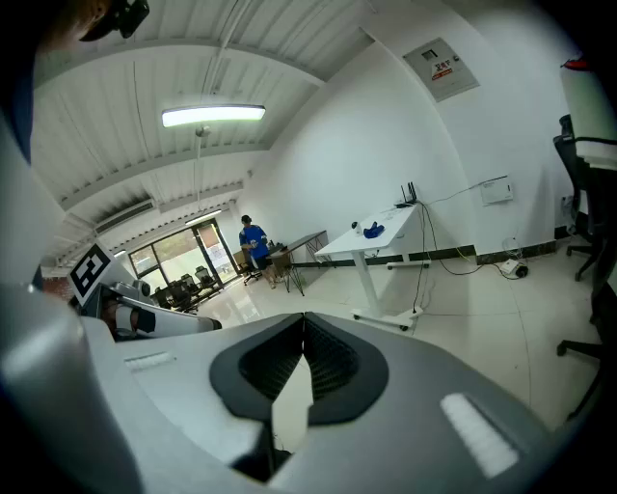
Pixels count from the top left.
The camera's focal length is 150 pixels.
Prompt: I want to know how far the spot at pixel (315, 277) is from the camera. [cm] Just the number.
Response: 258.0

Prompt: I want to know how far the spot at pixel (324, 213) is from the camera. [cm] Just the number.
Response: 237.1

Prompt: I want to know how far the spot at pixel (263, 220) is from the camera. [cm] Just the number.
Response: 384.5

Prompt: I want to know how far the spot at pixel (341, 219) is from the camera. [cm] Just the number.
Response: 219.1

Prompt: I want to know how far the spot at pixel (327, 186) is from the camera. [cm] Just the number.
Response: 212.1

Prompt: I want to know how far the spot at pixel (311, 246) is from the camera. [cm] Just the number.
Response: 280.3

